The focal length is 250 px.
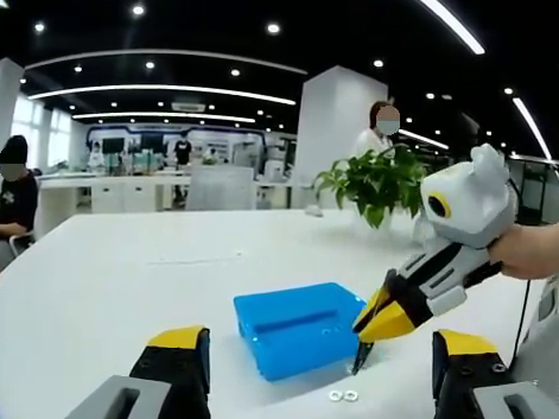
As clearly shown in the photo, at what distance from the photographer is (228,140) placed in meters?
4.880

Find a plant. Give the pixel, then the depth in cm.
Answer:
[376,179], 70.8 cm

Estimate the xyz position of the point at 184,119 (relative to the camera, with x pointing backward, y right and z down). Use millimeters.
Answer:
(-4766, -2049, -1851)

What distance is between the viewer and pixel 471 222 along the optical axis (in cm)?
15.4

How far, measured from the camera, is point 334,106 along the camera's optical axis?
3.125 meters

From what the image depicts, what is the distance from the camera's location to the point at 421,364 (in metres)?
0.240

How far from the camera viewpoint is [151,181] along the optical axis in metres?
2.381

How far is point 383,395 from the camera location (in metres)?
0.202

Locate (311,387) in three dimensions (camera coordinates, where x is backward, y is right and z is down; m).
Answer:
(-0.227, 0.027, 0.198)

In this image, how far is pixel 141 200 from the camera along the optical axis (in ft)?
7.645

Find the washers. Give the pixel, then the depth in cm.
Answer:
(344,395), 21.0 cm

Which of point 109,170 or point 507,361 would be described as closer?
point 507,361

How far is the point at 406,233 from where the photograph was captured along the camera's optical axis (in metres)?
0.944

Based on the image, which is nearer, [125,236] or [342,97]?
[125,236]

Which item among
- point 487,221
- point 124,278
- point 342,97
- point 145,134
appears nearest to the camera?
point 487,221

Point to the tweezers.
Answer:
(359, 355)

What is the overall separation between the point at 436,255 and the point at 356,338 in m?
0.147

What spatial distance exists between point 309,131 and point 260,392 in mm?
3722

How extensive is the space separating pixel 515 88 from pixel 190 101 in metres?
5.724

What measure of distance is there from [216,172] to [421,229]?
1359mm
